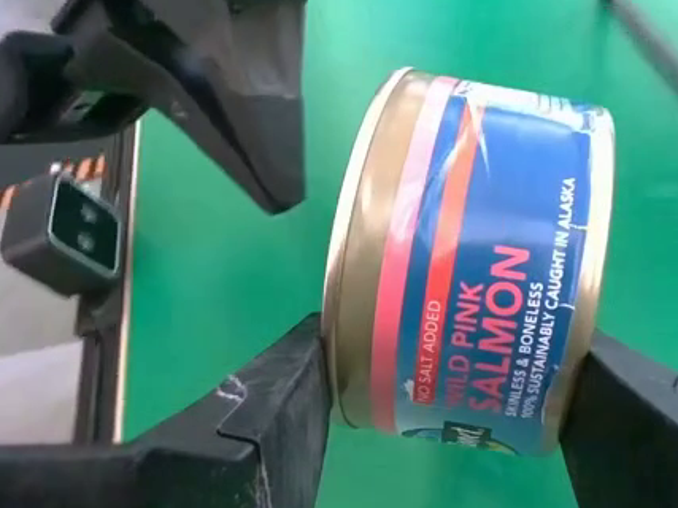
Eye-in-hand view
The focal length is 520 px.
Where along the depth axis is the salmon can located at (472, 254), counting from the camera? Reply in plain English.
About 8.1 cm.
How big is the depth gap between the point at (637, 167) and the point at (486, 234)? Reply in plain English.
My estimate is 14.7 cm.
Let me know how far beyond the point at (529, 378) the point at (508, 477) sits along the viewing direction. Reply in plain English.
Something like 10.0 cm.
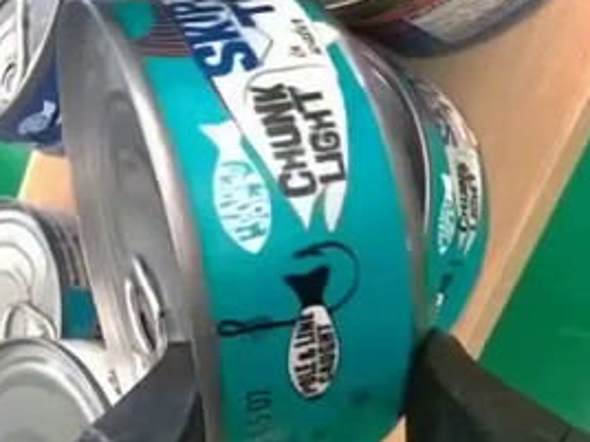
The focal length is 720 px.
Where along the depth axis is the teal can located at (300, 304), counting from the camera? Reply in plain English.
About 9.4 cm.
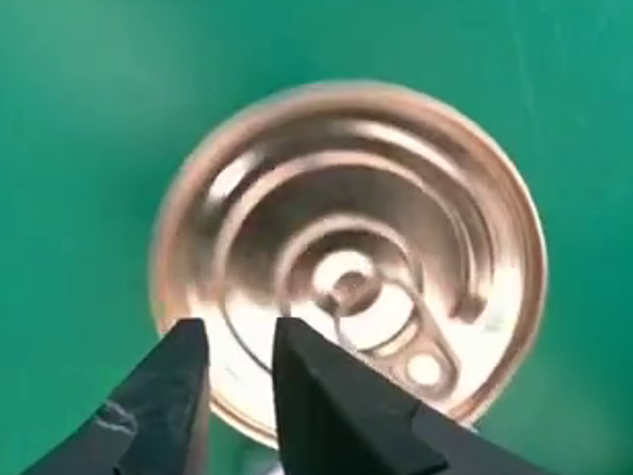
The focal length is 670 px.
Where along the depth axis is the point at (193, 222), counting from the camera? Reply in plain English.
About 15.7 cm.
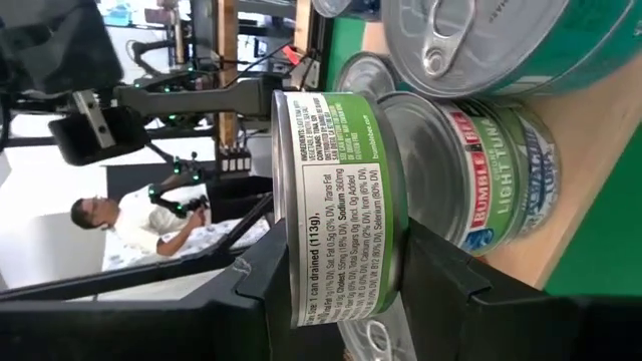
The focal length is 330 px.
Where along the depth axis is the green-label Bumble Bee can located at (482, 170), counting from the camera? Reply in plain English.
About 12.5 cm.
